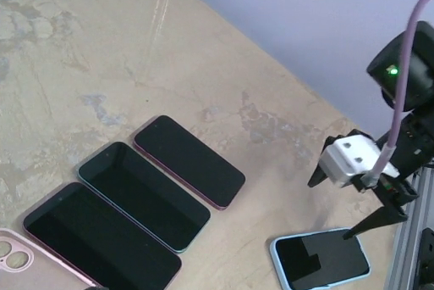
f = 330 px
[INFO] the phone at x=323, y=259 - width: 7.8 cm.
[INFO] range to the phone at x=323, y=259: 44.6 cm.
